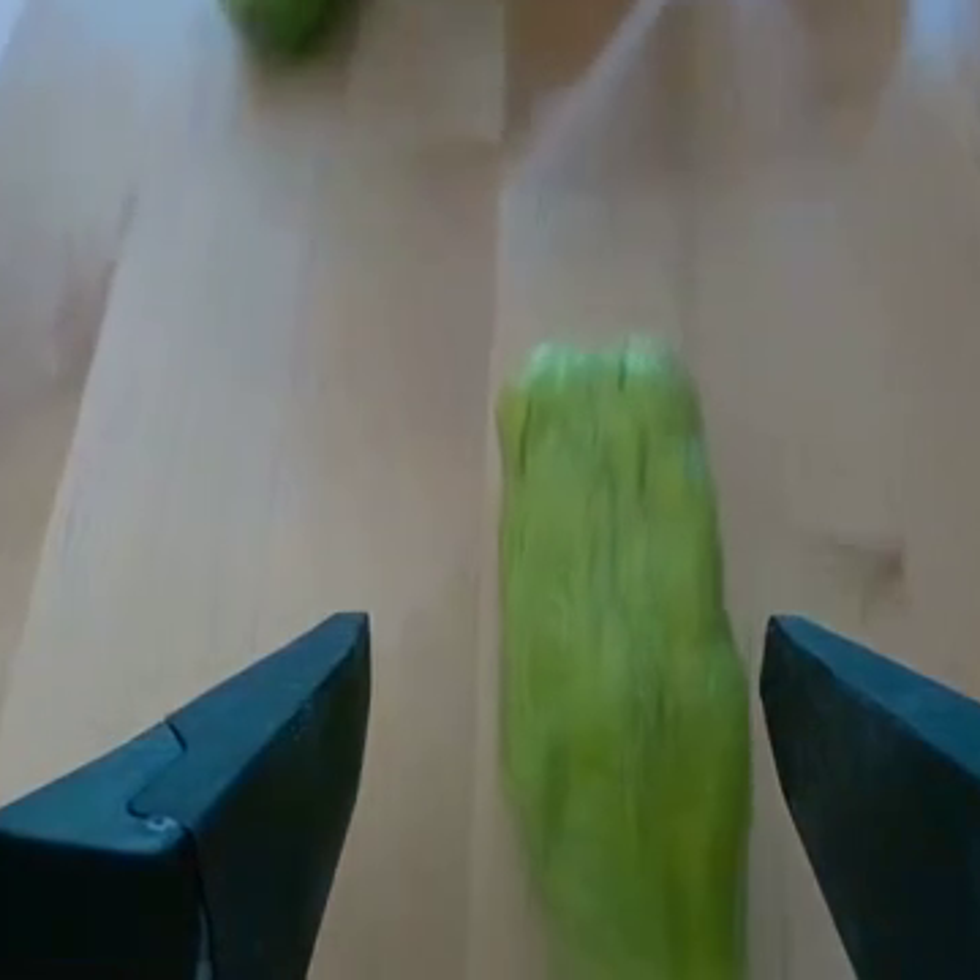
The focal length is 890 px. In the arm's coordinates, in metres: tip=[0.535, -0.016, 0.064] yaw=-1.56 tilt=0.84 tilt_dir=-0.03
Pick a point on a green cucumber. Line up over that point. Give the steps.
Green cucumber: at (624, 641)
Spot straight below the gripper: (553, 713)
Error right in the picture ~ 0.011 m
Error up in the picture ~ 0.011 m
Picture right, in the arm's axes = (cos(yaw), sin(yaw)) = (cos(-1.56), sin(-1.56)) = (0.011, -1.000)
Picture up, in the arm's axes = (-sin(yaw), cos(yaw)) = (1.000, 0.011)
Move = error right * picture right + error up * picture up = 0.011 * (0.011, -1.000) + 0.011 * (1.000, 0.011) = (0.011, -0.011) m
Target = tip + move = (0.535, -0.016) + (0.011, -0.011) = (0.546, -0.027) m
Length of the move = sqrt(0.011**2 + (-0.011)**2) = 0.016 m
Already lined up (within 0.02 m)? 0.016 < 0.02, so yes
